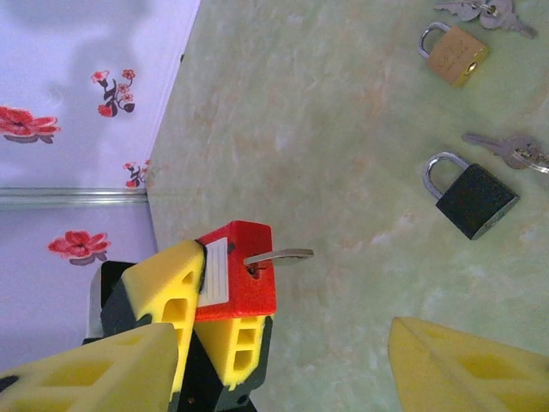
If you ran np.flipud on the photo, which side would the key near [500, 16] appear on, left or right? Right
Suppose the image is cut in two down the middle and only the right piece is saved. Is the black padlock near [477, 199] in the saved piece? Yes
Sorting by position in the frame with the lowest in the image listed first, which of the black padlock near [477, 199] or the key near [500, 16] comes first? The black padlock
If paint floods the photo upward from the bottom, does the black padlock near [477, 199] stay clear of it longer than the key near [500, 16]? No
